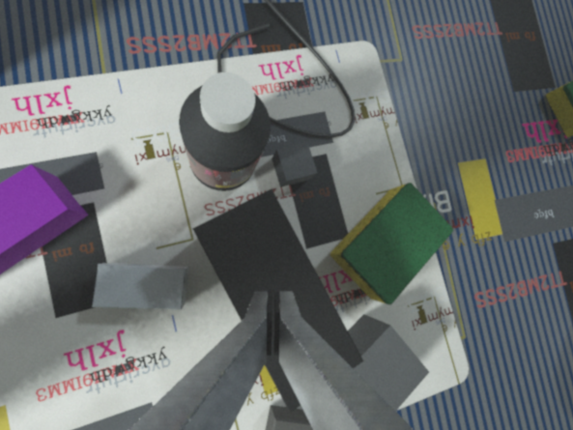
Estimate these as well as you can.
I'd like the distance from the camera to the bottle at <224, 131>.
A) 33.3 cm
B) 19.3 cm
B)

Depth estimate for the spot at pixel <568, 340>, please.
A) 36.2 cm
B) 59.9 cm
A)

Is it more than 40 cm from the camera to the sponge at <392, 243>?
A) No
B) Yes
A)

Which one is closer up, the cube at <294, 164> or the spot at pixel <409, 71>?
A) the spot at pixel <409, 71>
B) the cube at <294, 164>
B)

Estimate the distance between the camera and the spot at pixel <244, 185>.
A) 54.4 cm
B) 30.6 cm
B)

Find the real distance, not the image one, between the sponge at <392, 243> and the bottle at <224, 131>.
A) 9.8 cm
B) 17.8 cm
B)

